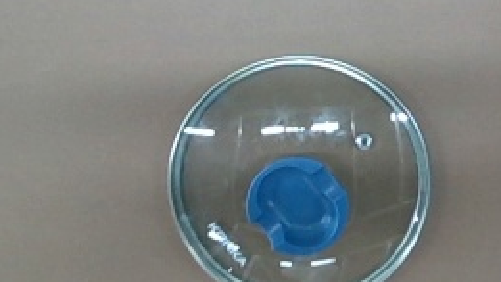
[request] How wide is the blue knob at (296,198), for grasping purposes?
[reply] Around 2.1in across.
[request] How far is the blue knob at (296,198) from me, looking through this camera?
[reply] Somewhere near 17.3in.
